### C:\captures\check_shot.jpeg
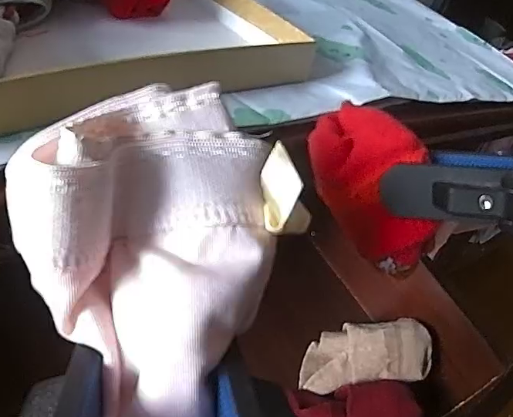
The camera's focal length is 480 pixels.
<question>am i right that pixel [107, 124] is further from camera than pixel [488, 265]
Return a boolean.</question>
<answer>false</answer>
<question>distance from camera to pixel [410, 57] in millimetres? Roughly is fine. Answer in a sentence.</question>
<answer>The camera is 442 mm from pixel [410, 57].</answer>
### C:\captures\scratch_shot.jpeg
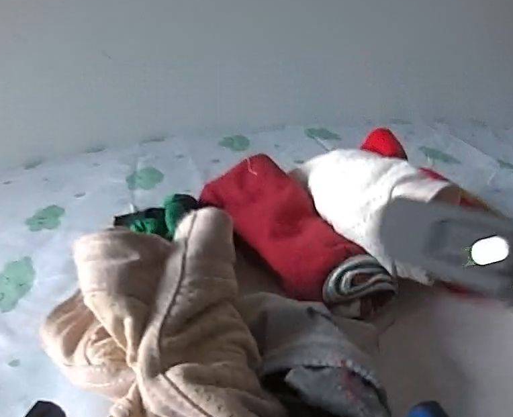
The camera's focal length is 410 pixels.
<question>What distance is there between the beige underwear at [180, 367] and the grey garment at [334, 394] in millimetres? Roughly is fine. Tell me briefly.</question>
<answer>approx 64 mm</answer>
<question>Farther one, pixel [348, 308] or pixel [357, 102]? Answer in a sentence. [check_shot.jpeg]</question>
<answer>Pixel [348, 308], it's more distant.</answer>
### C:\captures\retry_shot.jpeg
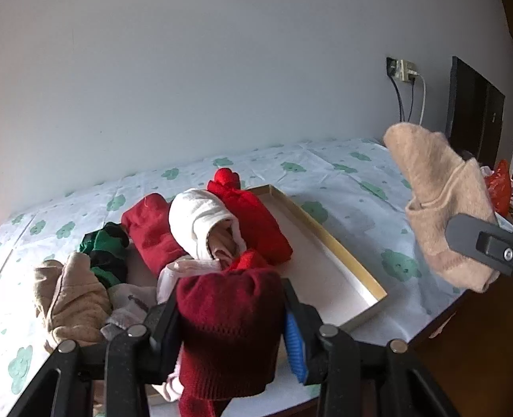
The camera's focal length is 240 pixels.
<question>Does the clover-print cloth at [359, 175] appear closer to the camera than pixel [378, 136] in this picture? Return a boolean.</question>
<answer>true</answer>
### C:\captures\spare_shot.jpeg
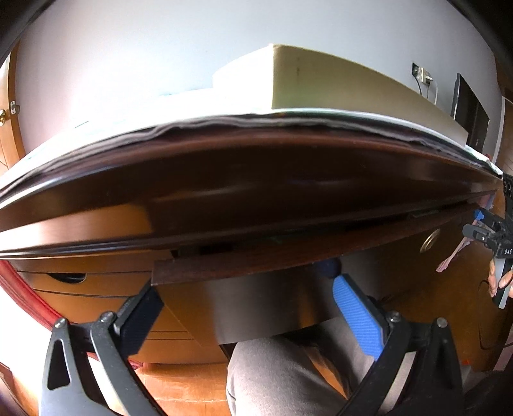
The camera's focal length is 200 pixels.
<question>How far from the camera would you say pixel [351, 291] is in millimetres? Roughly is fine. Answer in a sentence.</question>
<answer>Its depth is about 82 mm.</answer>
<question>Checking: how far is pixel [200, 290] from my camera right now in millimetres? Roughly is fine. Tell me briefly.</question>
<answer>88 mm or so.</answer>
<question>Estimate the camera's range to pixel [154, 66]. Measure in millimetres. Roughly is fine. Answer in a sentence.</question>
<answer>It's about 398 mm away.</answer>
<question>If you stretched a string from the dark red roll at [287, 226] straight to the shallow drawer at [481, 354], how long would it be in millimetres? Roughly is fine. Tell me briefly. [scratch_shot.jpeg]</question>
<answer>roughly 149 mm</answer>
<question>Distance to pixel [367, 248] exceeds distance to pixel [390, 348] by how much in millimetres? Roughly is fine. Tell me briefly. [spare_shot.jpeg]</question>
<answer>51 mm, approximately.</answer>
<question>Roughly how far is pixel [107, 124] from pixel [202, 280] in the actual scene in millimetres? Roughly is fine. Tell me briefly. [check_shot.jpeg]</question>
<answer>45 mm</answer>
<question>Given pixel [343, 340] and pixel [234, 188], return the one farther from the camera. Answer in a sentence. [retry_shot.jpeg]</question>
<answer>I'd go with pixel [234, 188].</answer>
